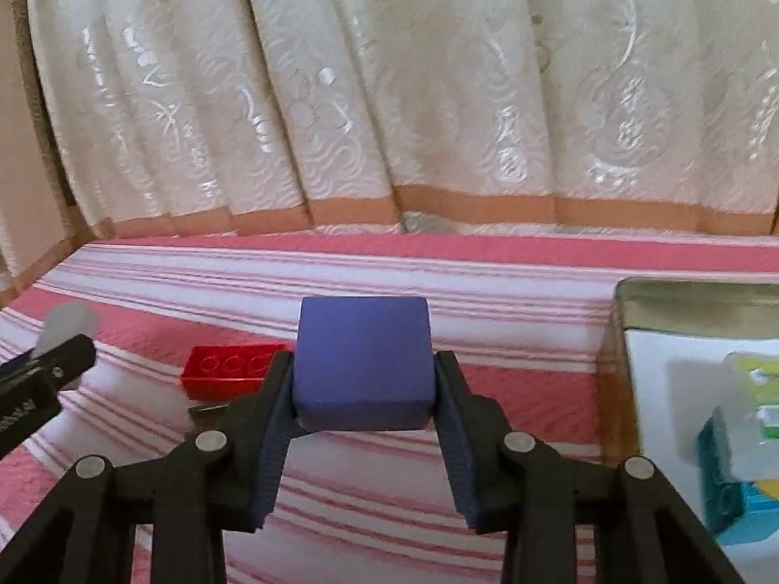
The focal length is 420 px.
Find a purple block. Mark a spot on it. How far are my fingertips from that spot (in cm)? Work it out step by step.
Where the fingertips would meet: at (365, 370), depth ~ 12.9 cm
Purple block: at (365, 364), depth ~ 10.9 cm
Ahead = object depth - fingertip depth = 10.9 - 12.9 = -2.0 cm
Right of the fingertips ~ 0.0 cm
Down from the fingertips ~ -0.8 cm
Straight-line distance = sqrt(ahead**2 + right**2 + down**2) = sqrt((-2.0)**2 + 0.0**2 + (-0.8)**2) = 2.2 cm
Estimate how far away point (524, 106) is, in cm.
30.8
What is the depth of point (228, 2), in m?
0.309
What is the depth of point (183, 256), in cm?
43.6
